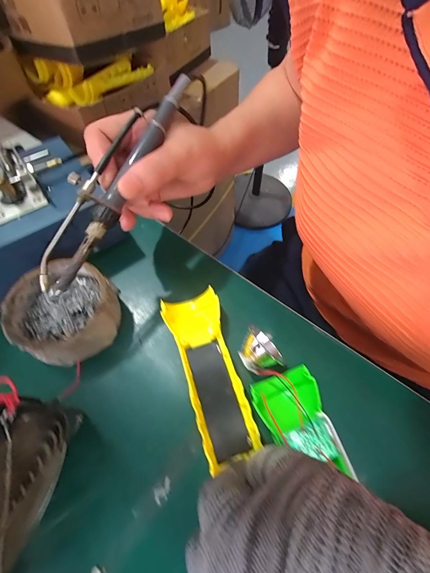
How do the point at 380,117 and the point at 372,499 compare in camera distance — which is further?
the point at 380,117

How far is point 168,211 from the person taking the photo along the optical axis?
23.5cm

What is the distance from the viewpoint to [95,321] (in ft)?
0.782

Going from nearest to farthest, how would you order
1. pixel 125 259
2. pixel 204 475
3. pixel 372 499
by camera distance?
1. pixel 372 499
2. pixel 204 475
3. pixel 125 259

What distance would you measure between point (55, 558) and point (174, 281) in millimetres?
220

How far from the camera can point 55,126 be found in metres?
0.541

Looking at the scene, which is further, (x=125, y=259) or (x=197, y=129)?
(x=125, y=259)

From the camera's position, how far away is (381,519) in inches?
4.57

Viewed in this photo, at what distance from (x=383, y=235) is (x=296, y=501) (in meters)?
0.171

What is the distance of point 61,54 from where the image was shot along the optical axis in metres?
0.391

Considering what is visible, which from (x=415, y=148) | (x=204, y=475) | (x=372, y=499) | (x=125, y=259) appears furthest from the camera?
(x=125, y=259)

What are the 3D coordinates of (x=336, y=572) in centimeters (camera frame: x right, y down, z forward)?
(4.6, 10.6, 10.7)

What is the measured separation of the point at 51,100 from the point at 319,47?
47.7cm

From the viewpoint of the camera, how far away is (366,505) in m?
0.122

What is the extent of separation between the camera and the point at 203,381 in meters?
0.406

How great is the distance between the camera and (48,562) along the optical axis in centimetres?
20.1

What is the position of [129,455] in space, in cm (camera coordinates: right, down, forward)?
(-6.6, 13.0, 22.8)

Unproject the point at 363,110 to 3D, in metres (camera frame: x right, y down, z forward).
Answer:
(0.103, -0.123, 0.177)

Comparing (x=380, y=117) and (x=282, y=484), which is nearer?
(x=282, y=484)

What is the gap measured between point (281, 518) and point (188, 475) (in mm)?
120

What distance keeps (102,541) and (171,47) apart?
0.753 meters

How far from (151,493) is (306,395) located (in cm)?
13.8

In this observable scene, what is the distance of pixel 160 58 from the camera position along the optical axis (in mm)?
532
